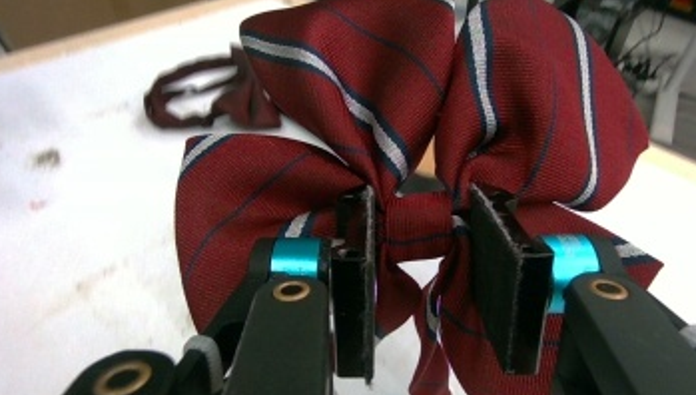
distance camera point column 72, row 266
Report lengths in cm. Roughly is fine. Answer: Looks like 28 centimeters.
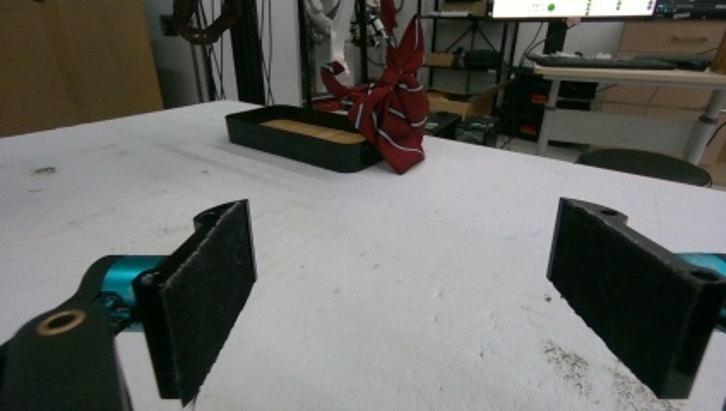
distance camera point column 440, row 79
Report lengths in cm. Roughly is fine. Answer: Looks like 320 centimeters.
